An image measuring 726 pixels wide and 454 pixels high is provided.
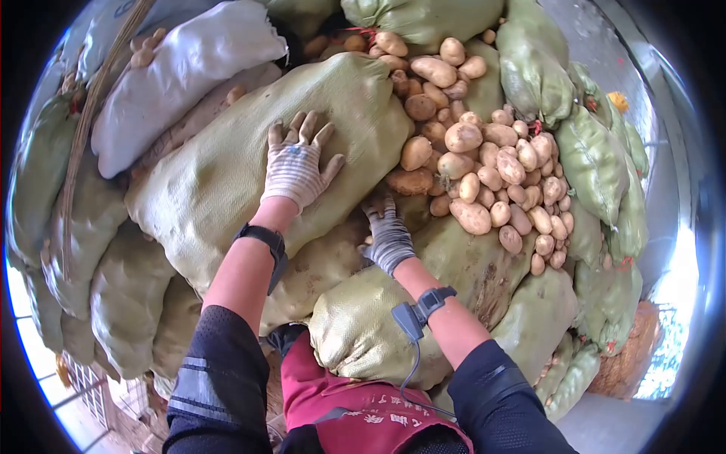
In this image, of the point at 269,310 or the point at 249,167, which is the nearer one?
the point at 249,167

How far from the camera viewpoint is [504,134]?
18.85 inches

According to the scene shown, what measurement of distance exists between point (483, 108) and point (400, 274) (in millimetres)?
509

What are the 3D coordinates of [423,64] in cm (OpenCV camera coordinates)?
(15.3, -40.6, 43.7)

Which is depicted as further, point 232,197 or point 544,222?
point 544,222

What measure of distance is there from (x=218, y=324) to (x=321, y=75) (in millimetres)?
428

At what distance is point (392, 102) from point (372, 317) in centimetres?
44.1

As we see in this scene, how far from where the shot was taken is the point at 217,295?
0.610ft

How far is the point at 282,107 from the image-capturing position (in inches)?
13.86

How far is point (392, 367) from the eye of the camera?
0.403 metres

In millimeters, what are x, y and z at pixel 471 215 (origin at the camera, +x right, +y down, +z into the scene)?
(246, -38, 468)

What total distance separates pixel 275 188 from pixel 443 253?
361 mm

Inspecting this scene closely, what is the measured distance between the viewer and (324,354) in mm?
432

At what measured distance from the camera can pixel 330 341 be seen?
43.2cm

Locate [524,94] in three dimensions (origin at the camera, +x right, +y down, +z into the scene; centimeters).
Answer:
(46.1, -38.8, 43.9)

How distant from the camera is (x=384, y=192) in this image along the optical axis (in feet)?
1.605

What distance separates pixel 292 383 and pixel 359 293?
0.249 metres

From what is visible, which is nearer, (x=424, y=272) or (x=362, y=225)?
(x=424, y=272)

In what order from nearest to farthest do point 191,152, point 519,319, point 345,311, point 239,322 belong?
point 239,322 < point 191,152 < point 345,311 < point 519,319

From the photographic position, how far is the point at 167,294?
0.552 metres

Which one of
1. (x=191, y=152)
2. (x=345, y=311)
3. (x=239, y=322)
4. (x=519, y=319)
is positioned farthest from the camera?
(x=519, y=319)

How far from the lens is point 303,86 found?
14.30 inches

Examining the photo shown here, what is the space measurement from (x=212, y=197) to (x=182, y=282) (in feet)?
1.440
